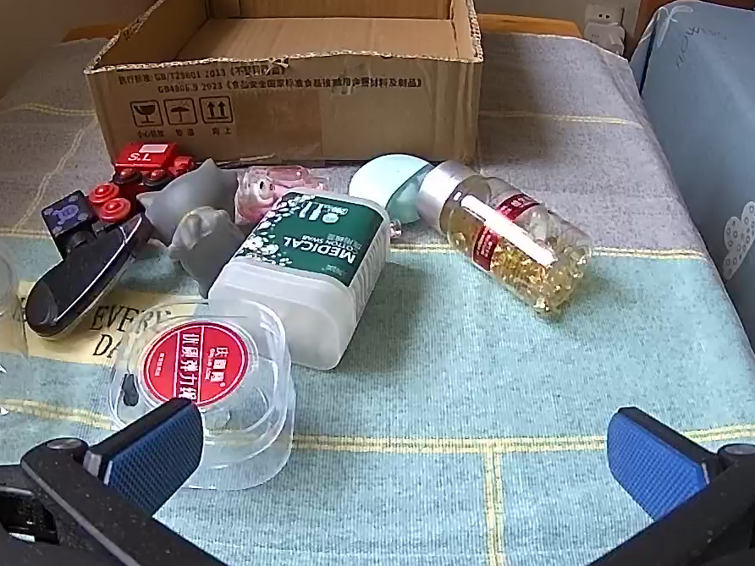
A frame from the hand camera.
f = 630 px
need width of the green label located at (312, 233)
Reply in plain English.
About 55 millimeters.

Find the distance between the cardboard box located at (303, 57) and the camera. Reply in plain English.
About 351 millimeters.

